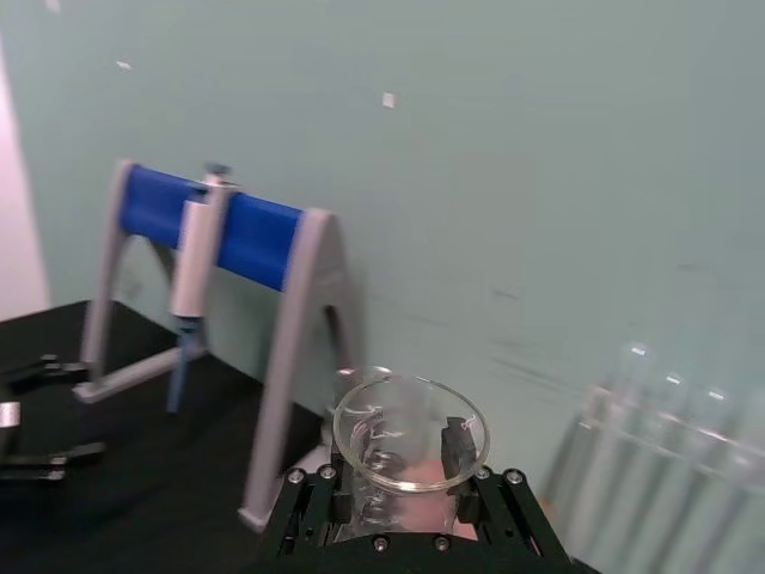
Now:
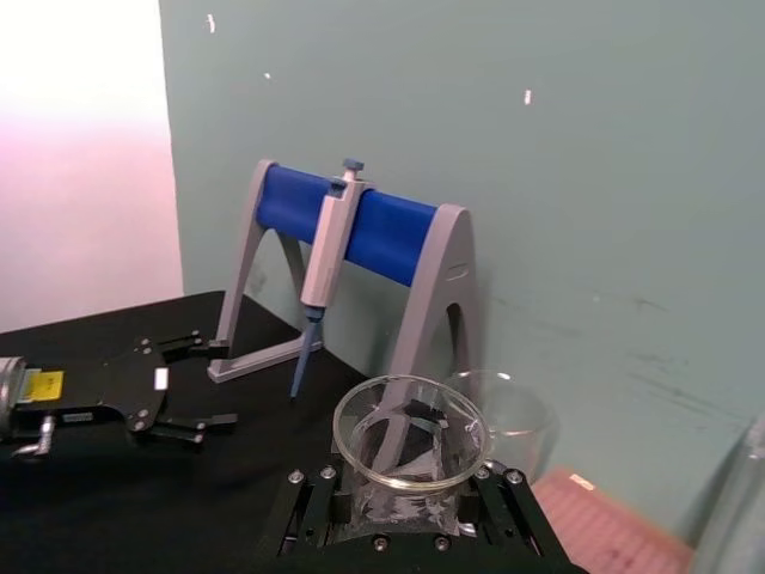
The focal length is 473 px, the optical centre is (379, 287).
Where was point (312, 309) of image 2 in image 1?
[184, 319]
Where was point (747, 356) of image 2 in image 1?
[583, 337]
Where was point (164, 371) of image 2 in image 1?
[12, 405]
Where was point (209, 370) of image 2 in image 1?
[77, 391]
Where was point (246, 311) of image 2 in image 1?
[120, 321]
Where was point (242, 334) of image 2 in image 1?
[117, 345]
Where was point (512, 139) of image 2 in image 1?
[377, 141]
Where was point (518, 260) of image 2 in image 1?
[390, 258]
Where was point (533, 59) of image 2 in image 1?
[392, 64]
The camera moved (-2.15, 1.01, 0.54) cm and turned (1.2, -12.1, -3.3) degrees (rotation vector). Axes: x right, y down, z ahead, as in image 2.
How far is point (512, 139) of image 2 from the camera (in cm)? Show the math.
Same point in image 1: (377, 141)
Lens distortion: small
With the camera's turn undone = (377, 141) rotated by (-1.2, 12.1, 3.3) degrees = (486, 152)
Parallax in x = 486 - 512 = -26 px
Pixels from centre = 486 - 379 = 107 px
Depth = (focal length * move right - pixels from centre * move ahead) / parallax = (473 * (-2.15) - 107 * 0.54) / (-26) = (-1016.95 - 57.78) / (-26) = -1074.73 / (-26) = 41.3 cm
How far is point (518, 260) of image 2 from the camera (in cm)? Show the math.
Same point in image 1: (390, 258)
Lens distortion: small
With the camera's turn undone = (390, 258) rotated by (-1.2, 12.1, 3.3) degrees = (493, 271)
Parallax in x = 493 - 518 = -25 px
Pixels from centre = 493 - 379 = 114 px
Depth = (focal length * move right - pixels from centre * move ahead) / parallax = (473 * (-2.15) - 114 * 0.54) / (-25) = (-1016.95 - 61.56) / (-25) = -1078.51 / (-25) = 43.1 cm
